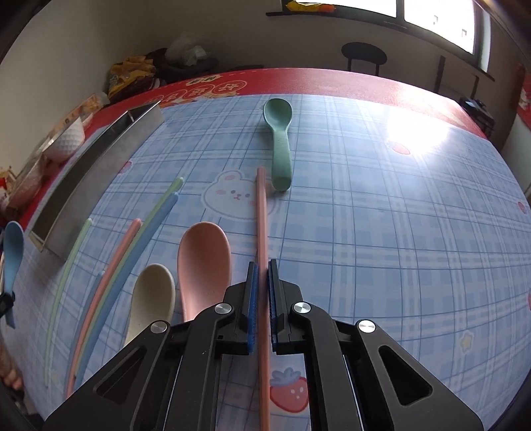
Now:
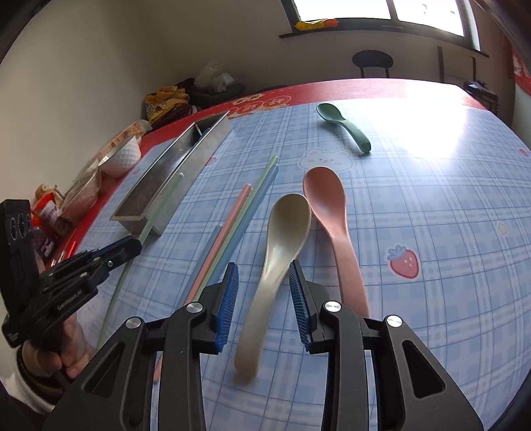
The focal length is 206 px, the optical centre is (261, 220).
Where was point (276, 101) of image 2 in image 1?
[229, 86]
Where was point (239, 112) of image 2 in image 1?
[184, 96]
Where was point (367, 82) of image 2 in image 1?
[348, 76]
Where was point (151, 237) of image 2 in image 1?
[59, 261]
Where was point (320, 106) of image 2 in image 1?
[270, 102]
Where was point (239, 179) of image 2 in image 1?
[136, 205]
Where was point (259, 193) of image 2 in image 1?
[144, 237]
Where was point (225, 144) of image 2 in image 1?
[147, 144]
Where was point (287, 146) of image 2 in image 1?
[203, 160]
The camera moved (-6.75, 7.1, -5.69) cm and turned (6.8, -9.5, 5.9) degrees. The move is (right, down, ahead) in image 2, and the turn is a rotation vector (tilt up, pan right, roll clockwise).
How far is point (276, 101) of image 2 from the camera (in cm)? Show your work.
Match in image 1: (229, 86)
Lens distortion: too large to triangulate
Depth by eye ≈ 44.5 cm
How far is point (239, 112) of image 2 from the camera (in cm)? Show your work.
Match in image 1: (184, 96)
Lens distortion: too large to triangulate
Depth by eye ≈ 46.8 cm
